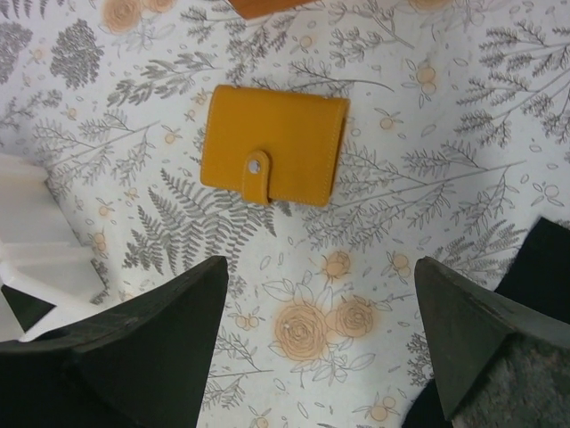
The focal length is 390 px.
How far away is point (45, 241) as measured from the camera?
1.047 feet

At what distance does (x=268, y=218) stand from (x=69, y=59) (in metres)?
0.244

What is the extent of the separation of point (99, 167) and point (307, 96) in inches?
7.80

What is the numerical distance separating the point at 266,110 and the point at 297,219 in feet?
0.269

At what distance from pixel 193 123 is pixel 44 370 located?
0.930 ft

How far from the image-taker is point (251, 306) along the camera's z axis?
0.296 m

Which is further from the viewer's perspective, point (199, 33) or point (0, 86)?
point (0, 86)

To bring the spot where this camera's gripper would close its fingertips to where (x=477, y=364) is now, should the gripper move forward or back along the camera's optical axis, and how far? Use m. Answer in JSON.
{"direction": "back", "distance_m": 0.063}

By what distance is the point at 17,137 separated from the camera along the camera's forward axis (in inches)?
15.19

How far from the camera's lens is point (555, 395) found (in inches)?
2.21

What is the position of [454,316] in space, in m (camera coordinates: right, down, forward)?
(0.047, 0.028, 0.101)

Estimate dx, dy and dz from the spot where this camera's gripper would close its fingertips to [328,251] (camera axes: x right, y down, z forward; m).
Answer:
(0.018, 0.007, 0.129)

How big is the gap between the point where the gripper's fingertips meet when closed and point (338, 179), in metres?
0.138

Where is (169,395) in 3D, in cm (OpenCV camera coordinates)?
(-2.8, 4.5, 9.8)

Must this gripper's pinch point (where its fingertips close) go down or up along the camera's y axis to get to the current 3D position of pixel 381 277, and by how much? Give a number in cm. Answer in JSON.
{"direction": "down", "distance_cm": 2.4}

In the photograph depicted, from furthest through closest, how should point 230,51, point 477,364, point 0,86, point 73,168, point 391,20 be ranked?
point 0,86 > point 73,168 > point 230,51 > point 391,20 > point 477,364

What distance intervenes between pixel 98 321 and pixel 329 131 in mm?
206

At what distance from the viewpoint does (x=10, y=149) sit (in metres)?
0.388

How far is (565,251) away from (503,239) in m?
0.035

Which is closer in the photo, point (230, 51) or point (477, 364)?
point (477, 364)

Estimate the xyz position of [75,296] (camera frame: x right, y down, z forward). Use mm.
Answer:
(-157, 62, 304)

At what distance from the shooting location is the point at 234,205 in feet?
0.999

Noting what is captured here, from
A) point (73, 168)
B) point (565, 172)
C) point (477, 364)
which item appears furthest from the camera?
point (73, 168)

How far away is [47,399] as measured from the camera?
59 millimetres

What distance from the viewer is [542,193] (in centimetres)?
23.0

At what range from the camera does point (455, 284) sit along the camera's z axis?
0.105 m

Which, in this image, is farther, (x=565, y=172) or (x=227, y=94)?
(x=227, y=94)
